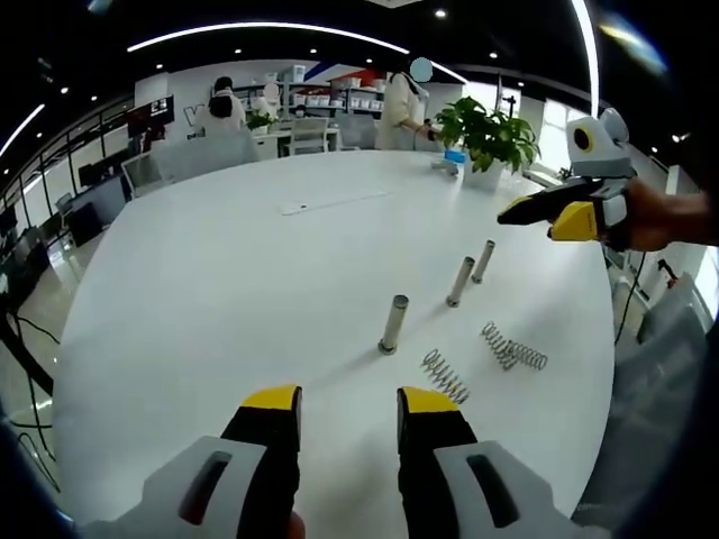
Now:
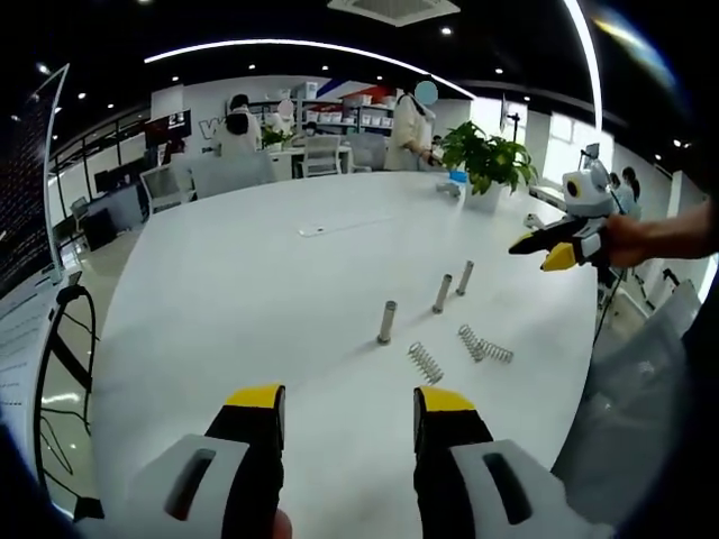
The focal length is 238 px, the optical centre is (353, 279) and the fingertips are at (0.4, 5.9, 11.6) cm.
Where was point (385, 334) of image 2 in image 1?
[391, 339]
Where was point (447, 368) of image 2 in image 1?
[469, 380]
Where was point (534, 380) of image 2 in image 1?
[568, 388]
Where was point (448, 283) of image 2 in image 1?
[469, 268]
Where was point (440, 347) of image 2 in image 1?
[459, 353]
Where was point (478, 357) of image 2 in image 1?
[506, 364]
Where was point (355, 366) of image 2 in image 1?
[356, 380]
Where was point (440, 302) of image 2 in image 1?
[458, 292]
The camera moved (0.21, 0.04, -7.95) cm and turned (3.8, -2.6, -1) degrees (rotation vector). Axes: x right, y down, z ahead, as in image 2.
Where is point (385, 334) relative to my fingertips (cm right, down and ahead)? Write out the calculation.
Same point in image 1: (391, 339)
Lens distortion: small
Corrected for the turn = (391, 339) rotated by (-3.8, 2.6, 1) degrees = (402, 357)
Disparity in y = 357 - 334 = 23 px
Pixels from centre = 357 - 279 = 78 px
Depth = (focal length * move down - pixels from centre * move ahead) / disparity = (238 * 0.04 - 78 * (-7.95)) / 23 = (9.52 - (-620.1)) / 23 = 629.62 / 23 = 27.4 cm
Right of the camera = (x - centre x) * depth / focal length = (385 - 353) * 27.4 / 238 = 3.7 cm
Down from the camera = (y - centre y) * depth / focal length = (334 - 279) * 27.4 / 238 = 6.3 cm
Offset = (right, down, depth) - fingertips = (3.7, 6.3, 27.4) - (0.4, 5.9, 11.6) = (3.3, 0.4, 15.8) cm
Between the fingers? no
